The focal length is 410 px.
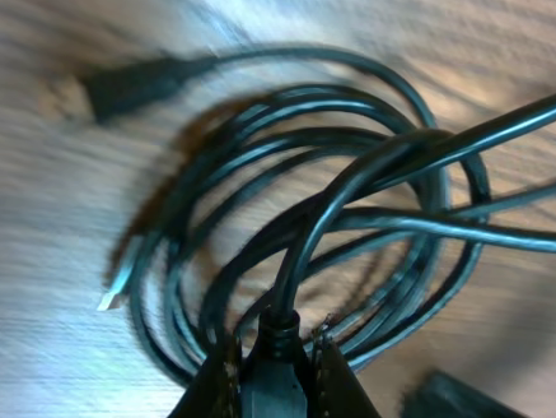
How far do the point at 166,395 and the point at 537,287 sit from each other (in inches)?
7.28

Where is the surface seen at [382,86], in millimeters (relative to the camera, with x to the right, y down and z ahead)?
(36, -43, 144)

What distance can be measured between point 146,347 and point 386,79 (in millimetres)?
128

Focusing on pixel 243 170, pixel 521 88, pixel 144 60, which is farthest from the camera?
pixel 521 88

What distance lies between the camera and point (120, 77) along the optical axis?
0.120m

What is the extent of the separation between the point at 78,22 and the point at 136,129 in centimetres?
3.2

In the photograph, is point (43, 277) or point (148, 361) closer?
point (43, 277)

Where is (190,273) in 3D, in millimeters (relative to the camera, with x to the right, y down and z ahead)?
(-31, 23, 147)

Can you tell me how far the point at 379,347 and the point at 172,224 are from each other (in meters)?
0.102

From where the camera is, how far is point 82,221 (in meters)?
0.130

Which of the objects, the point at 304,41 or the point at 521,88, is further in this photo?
the point at 521,88

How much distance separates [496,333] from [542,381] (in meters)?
0.063

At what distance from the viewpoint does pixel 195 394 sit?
2.62 inches

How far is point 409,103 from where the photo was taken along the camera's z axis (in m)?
0.149

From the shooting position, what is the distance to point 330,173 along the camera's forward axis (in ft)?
0.491

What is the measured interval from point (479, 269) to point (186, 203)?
13.7 cm

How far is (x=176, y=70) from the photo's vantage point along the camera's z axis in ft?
0.405

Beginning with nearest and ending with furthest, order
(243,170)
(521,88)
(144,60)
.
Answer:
(144,60) < (243,170) < (521,88)

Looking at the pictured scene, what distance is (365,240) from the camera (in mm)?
157

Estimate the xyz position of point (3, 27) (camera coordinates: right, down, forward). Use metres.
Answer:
(-0.071, -0.047, 0.108)

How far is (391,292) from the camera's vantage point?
0.576ft

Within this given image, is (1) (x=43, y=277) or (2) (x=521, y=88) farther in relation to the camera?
(2) (x=521, y=88)

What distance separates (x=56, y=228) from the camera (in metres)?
0.129
